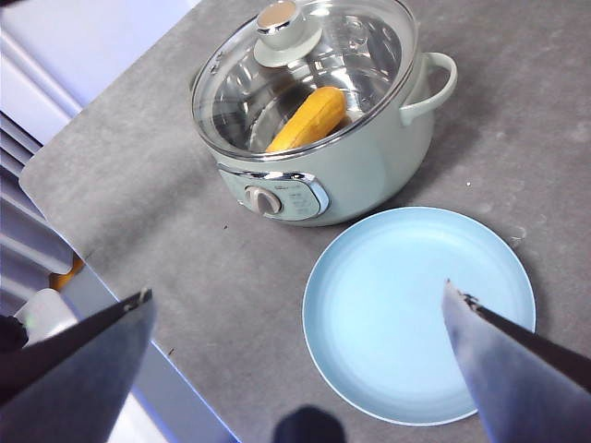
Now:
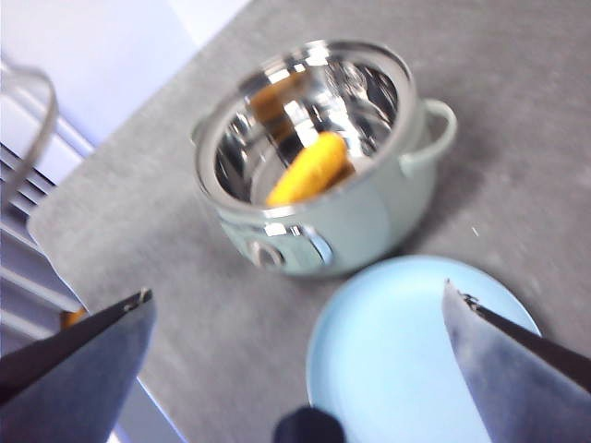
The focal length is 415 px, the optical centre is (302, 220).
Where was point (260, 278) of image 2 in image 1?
[258, 227]
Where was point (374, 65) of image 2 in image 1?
[377, 18]
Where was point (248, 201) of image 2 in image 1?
[248, 150]
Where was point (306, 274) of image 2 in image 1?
[303, 222]
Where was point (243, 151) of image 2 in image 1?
[244, 103]
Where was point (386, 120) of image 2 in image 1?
[386, 75]
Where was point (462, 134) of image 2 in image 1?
[460, 91]
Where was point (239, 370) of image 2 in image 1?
[237, 314]
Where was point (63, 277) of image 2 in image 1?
[56, 228]
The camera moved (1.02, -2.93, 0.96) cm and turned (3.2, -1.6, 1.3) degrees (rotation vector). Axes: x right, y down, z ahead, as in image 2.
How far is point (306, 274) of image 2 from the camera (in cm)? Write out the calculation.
Match in image 1: (303, 222)
Lens distortion: small
Without the rotation = (303, 222) rotated by (-3.2, 1.6, -1.3) degrees = (315, 245)
Shift in y = 245 − 274 = -29 px
Pixels from centre = 245 − 220 = 25 px
Depth = (focal length × move down − pixels from centre × move ahead) / shift = (415 × (-2.93) − 25 × 0.96) / (-29) = (-1215.95 − 24) / (-29) = -1239.95 / (-29) = 42.8 cm
